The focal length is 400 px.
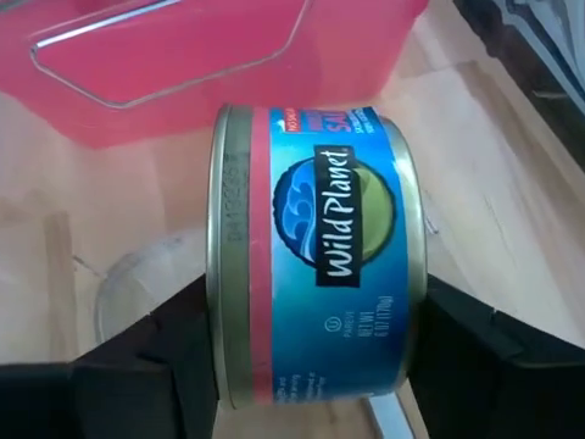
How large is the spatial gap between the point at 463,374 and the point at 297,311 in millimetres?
31

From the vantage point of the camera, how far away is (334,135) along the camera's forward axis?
0.294 ft

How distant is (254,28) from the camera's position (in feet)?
0.480

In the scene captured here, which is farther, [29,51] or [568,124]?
[568,124]

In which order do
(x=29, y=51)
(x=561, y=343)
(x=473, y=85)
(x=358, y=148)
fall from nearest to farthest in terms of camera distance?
1. (x=561, y=343)
2. (x=358, y=148)
3. (x=29, y=51)
4. (x=473, y=85)

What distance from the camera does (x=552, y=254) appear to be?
0.530ft

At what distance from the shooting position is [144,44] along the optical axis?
14.4 cm

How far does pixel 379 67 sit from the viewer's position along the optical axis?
179mm

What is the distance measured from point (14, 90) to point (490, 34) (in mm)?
228

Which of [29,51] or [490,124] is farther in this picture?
[490,124]

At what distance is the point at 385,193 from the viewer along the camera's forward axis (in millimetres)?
83

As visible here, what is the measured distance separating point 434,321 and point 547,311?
0.101 metres

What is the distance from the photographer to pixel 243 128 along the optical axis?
0.089 metres

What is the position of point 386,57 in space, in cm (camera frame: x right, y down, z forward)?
(4.1, -7.1, 17.4)

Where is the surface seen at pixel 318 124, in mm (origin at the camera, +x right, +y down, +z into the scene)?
(6, -22, 93)

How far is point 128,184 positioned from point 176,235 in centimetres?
3.8

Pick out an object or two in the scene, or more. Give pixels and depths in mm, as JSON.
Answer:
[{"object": "blue tuna can", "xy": [317, 249], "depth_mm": 79}]

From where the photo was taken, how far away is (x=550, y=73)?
185 mm
